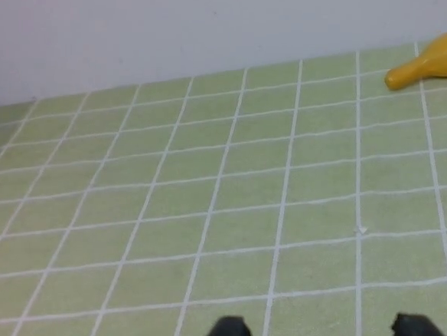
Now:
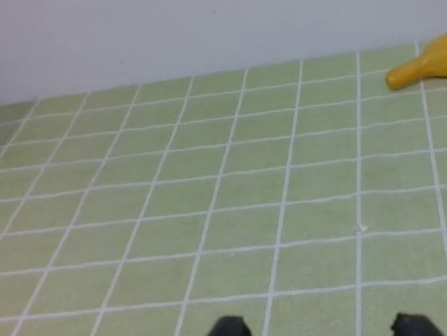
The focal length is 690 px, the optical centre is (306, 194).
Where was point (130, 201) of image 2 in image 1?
[129, 202]
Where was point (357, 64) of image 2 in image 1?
[357, 64]
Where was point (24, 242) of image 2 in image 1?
[24, 243]
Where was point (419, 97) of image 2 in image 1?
[418, 98]
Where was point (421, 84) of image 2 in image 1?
[420, 85]
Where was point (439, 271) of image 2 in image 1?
[439, 273]
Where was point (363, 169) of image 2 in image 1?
[362, 170]
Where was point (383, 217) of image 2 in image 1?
[382, 218]
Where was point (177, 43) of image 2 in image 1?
[177, 43]
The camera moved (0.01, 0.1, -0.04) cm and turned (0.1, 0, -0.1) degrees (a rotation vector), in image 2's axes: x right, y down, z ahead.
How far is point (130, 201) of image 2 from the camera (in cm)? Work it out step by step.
Same point in image 1: (129, 202)
Lens distortion: small
Without the rotation = (129, 202) rotated by (-0.1, 0, 0.1) degrees = (129, 203)
Shift in y = 203 - 201 = 2 px, too small to triangulate
Depth ≈ 45.0 cm
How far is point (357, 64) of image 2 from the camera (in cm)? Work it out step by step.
Same point in image 1: (357, 64)
Lens distortion: small
Without the rotation = (357, 64) rotated by (-0.1, 0, 0.1) degrees = (357, 65)
Shift in y = 65 - 64 = 1 px, too small to triangulate
Depth ≈ 54.8 cm
